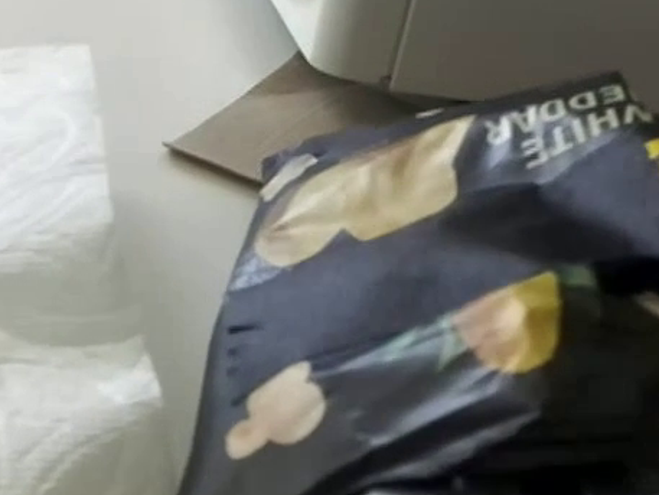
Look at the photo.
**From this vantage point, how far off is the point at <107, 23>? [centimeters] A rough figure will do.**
About 39 cm.

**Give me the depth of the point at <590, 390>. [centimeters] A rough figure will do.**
About 14 cm.

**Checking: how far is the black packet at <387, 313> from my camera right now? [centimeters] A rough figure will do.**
About 17 cm.

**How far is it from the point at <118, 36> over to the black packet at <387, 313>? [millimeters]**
About 248 mm.

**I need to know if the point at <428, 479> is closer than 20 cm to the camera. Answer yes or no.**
Yes.

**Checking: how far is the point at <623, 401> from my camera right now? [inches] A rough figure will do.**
About 6 in.

